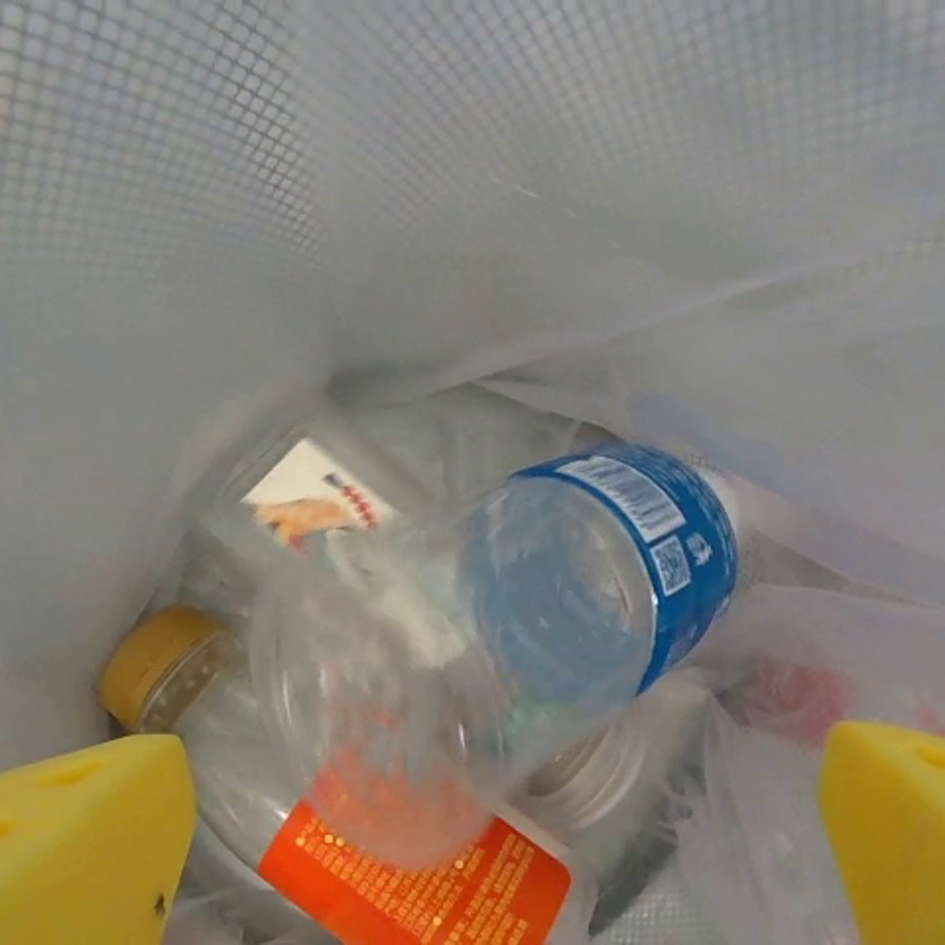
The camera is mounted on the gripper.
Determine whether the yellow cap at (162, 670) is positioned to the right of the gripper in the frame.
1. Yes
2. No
2

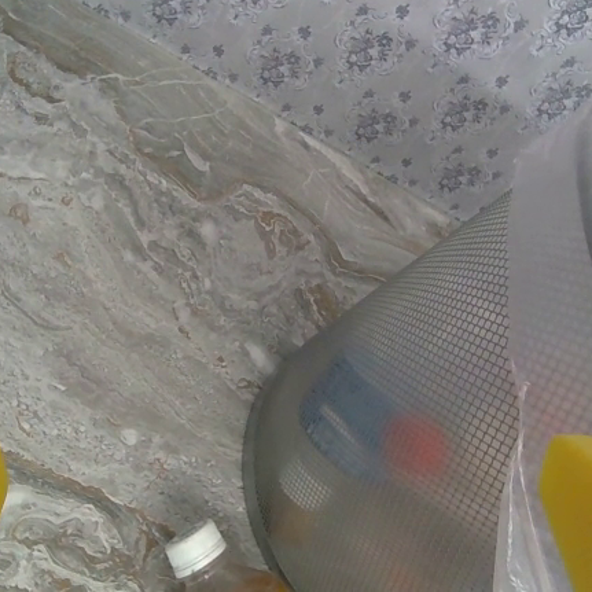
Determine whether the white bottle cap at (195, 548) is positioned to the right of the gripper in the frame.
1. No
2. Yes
1

